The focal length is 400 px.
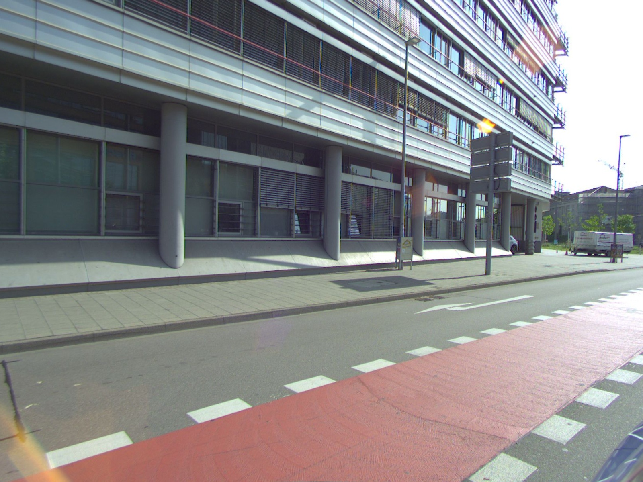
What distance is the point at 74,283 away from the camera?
8.18 metres

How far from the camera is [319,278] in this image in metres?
12.1

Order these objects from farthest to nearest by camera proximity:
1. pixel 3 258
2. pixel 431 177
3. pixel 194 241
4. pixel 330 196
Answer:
pixel 431 177
pixel 330 196
pixel 194 241
pixel 3 258

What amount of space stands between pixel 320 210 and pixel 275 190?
2316 millimetres

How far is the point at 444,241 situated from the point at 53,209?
17726mm

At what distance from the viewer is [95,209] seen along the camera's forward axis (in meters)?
9.37

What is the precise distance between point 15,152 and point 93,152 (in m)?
1.50

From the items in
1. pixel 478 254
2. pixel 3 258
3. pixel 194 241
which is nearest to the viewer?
pixel 3 258

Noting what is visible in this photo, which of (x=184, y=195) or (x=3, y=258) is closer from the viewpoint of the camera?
(x=3, y=258)

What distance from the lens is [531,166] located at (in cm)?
2911

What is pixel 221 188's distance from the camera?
469 inches

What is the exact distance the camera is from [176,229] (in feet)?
32.3

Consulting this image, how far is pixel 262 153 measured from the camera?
12.7 meters

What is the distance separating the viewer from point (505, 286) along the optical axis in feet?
41.3

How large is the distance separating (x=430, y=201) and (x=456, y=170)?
207cm

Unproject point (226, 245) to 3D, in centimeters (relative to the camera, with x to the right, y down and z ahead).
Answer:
(-271, 13, 1146)

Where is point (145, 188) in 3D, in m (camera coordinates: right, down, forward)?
(-4.56, -1.31, 10.33)

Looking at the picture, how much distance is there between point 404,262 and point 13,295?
13562mm

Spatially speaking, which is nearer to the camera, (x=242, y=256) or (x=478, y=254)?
(x=242, y=256)

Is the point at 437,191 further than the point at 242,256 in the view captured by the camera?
Yes

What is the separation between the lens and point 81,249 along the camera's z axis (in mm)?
8739

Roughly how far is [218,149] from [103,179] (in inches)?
125

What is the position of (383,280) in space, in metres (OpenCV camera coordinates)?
(1.89, 1.16, 12.22)
